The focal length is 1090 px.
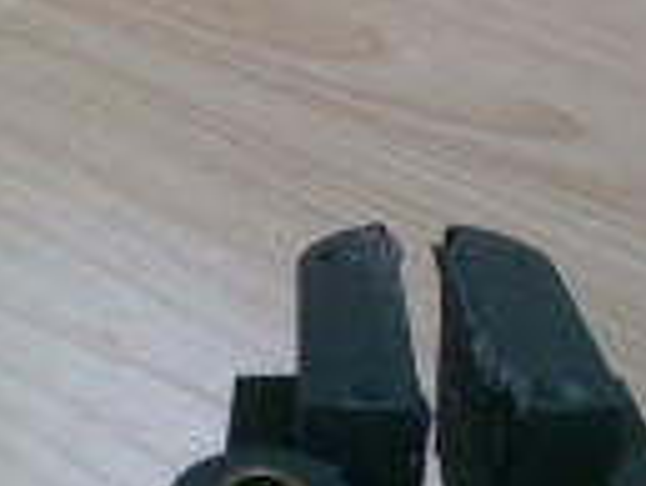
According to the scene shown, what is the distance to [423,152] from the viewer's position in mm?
239

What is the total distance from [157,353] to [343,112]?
7.1cm

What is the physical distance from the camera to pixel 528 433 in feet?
0.248

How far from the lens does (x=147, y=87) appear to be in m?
0.254

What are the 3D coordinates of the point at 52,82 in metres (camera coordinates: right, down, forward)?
(-0.063, -0.037, 0.256)

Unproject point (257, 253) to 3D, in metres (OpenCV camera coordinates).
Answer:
(-0.013, 0.002, 0.225)

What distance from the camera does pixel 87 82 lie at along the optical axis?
0.255 m

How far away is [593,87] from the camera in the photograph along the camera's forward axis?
247 millimetres

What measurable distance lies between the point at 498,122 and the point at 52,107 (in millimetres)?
102

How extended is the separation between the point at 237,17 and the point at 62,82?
1.76 inches

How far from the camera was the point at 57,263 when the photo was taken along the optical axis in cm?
22.6

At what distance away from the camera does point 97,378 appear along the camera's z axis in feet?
0.690

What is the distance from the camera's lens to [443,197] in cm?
23.1

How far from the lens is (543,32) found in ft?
0.844

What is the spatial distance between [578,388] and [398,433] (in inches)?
0.52

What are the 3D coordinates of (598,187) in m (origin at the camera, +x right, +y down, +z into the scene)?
(0.058, -0.012, 0.231)
